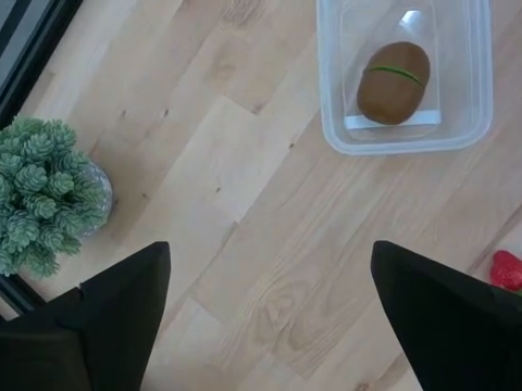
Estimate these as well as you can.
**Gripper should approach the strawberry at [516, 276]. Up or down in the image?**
down

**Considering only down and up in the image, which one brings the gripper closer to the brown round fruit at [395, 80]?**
up

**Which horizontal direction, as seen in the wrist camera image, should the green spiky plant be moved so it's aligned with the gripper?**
right

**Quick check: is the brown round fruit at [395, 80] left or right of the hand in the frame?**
right

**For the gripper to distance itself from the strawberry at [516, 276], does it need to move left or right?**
left

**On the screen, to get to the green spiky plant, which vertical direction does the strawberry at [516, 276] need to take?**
up

